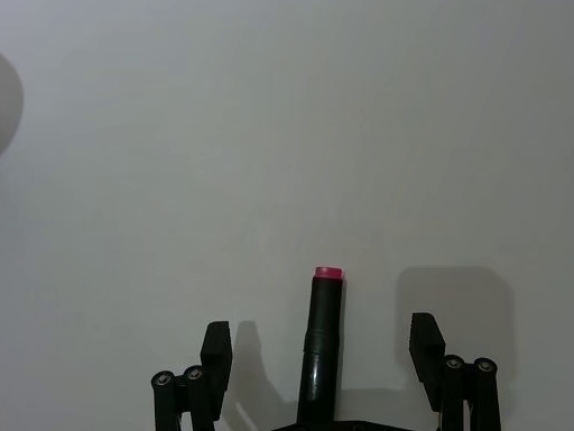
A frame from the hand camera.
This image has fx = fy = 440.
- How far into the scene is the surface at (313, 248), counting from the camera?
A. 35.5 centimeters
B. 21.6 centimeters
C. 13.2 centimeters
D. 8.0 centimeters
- B.
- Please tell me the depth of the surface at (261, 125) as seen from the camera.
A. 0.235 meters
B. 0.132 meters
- A.
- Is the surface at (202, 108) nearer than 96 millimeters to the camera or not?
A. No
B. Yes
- A.
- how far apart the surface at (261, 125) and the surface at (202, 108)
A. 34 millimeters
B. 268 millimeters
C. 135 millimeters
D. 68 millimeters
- A.
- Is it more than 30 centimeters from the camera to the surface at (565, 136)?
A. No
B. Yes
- A.
